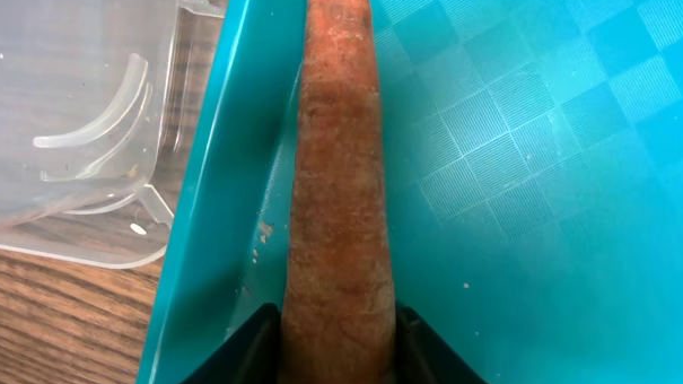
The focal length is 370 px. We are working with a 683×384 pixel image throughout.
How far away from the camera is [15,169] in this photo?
106 millimetres

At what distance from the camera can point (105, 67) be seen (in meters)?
0.100

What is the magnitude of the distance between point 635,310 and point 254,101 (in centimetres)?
10.9

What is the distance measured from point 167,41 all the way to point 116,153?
0.110 feet

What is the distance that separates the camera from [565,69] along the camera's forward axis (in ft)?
0.292

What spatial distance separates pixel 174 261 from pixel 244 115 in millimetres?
40

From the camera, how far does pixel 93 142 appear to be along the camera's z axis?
4.01 inches

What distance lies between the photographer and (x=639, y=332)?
0.302ft

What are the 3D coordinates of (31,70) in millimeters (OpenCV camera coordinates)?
(-89, -35, 103)

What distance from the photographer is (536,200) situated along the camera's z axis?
9.2 cm

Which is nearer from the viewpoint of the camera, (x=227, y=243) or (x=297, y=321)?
(x=297, y=321)

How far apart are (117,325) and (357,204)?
88mm

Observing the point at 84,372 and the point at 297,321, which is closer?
the point at 297,321

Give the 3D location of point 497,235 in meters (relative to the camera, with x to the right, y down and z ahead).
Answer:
(0.040, 0.011, 0.094)

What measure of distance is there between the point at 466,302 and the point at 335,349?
4.2 cm

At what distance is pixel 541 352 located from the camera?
95mm

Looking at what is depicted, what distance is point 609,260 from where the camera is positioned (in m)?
0.092

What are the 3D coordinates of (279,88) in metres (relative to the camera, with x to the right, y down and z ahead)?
(-0.016, -0.027, 0.094)

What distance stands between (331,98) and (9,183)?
10.1cm

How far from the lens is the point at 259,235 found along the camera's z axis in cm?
10.1
